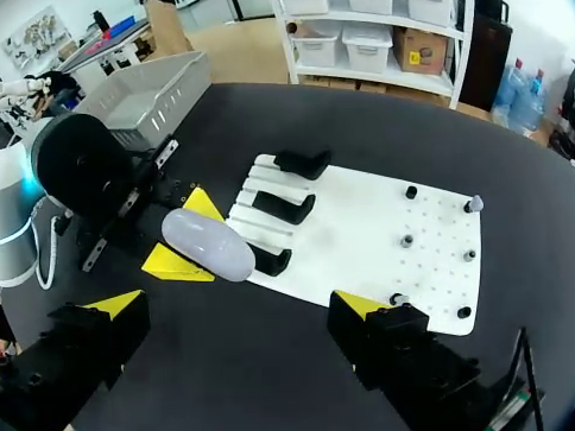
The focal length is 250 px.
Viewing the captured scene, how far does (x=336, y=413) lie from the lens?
0.173m

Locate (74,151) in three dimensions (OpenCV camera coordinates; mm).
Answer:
(-145, -44, 123)

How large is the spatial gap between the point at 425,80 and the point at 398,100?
4.438ft

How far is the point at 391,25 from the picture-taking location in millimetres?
1234

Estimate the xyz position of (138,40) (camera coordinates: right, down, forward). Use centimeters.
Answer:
(-200.6, -251.5, 245.4)

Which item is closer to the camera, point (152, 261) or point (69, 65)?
point (152, 261)

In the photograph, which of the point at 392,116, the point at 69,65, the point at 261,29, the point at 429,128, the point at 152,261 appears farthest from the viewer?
the point at 261,29

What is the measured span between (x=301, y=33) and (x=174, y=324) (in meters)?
1.580

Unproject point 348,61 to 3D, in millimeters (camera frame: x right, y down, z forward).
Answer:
(442, -997, 1396)

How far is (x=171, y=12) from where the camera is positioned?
44.96 inches

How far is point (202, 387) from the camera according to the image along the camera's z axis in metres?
0.198

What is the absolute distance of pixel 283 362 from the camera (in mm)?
206

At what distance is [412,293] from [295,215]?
5.64 inches

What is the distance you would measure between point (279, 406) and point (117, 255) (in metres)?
0.281

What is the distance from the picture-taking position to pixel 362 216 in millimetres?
261

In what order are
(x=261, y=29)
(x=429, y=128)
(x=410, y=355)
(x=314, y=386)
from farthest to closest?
(x=261, y=29) → (x=429, y=128) → (x=314, y=386) → (x=410, y=355)

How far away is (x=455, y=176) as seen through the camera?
0.269 m

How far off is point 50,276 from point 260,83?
51.8cm

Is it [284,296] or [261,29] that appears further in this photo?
[261,29]

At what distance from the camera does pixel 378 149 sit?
1.017 feet

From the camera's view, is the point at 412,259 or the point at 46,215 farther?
the point at 46,215

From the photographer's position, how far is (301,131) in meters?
0.346

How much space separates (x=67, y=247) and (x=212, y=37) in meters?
3.263
